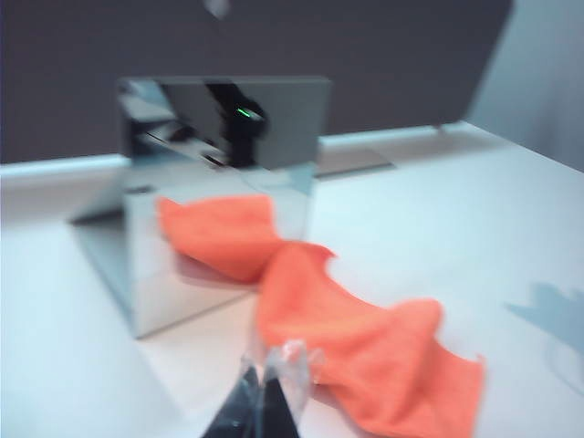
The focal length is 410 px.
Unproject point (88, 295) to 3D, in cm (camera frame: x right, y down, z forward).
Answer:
(-21.0, 7.5, 41.4)

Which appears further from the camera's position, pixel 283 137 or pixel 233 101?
pixel 283 137

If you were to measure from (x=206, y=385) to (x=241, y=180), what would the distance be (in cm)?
17.9

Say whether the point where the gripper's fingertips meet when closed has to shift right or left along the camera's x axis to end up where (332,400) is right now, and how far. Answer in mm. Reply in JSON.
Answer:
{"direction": "right", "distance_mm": 38}

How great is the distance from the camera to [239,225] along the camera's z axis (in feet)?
1.303

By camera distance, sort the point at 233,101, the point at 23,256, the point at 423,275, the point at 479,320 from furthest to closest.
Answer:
the point at 423,275 > the point at 479,320 > the point at 23,256 > the point at 233,101

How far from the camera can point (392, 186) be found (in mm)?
776

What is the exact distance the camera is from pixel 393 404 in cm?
33.1

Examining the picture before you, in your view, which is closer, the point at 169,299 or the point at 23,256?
the point at 169,299

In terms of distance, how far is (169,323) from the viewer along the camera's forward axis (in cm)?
39.7

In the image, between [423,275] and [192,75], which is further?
[192,75]

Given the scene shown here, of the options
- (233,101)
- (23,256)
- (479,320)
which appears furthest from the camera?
(479,320)

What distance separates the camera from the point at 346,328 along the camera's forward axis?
379 millimetres

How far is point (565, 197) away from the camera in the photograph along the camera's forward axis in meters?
0.890

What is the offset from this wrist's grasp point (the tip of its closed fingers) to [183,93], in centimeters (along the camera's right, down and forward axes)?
(-7.4, -12.9, 20.3)

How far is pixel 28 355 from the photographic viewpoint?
34.6 centimetres

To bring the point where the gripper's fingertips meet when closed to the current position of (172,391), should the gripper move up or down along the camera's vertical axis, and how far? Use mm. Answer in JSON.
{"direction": "down", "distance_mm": 103}

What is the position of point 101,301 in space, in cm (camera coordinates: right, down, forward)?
(-19.5, 8.0, 41.0)

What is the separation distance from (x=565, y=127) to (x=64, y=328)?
1.321 m

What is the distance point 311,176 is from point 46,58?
0.371 metres

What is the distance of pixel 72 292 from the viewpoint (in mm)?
414

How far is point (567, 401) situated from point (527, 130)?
1.040 m

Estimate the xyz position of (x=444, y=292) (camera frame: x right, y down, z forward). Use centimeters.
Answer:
(18.4, 9.2, 52.6)

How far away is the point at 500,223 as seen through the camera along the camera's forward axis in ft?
2.384

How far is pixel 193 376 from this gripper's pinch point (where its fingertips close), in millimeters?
292

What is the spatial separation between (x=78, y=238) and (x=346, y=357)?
0.337 m

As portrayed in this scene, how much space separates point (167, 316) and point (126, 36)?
0.388m
